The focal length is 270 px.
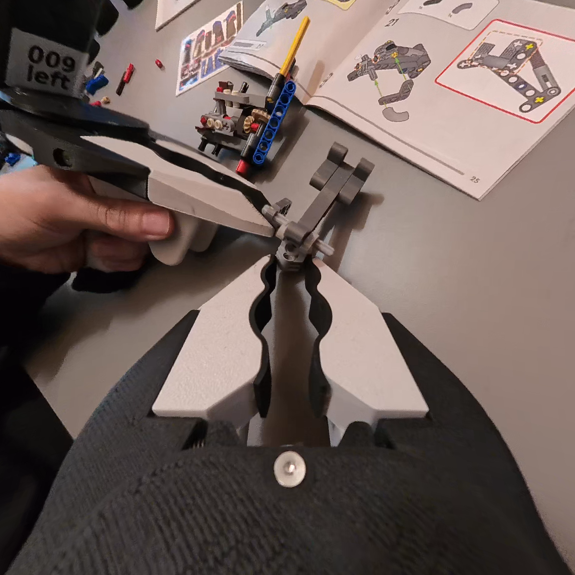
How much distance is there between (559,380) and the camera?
0.100 meters

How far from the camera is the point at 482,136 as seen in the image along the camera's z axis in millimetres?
133

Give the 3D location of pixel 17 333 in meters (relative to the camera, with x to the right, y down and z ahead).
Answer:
(-0.265, 0.045, 0.268)

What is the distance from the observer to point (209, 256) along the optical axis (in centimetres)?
19.1

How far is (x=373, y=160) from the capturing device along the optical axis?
0.514 feet

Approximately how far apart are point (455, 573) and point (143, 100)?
39.4cm

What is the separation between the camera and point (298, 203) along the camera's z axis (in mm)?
171

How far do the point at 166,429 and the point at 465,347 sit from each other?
117mm

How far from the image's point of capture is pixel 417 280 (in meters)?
0.130

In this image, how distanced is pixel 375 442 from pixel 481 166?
13.9cm

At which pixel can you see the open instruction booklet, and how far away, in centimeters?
[437,76], 15.0 centimeters

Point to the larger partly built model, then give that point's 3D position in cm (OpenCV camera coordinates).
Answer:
(243, 121), at (-3.2, -12.1, 19.4)

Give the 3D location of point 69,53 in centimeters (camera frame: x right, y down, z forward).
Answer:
(-12.4, -13.3, 15.2)

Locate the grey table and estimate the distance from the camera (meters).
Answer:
(455,273), 0.124 meters

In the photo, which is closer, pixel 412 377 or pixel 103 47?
pixel 412 377

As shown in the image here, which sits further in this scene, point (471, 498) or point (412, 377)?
point (412, 377)

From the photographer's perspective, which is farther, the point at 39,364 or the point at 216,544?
the point at 39,364

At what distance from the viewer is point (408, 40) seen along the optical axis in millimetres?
160

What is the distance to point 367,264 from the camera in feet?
0.466

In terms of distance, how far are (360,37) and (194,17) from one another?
227mm
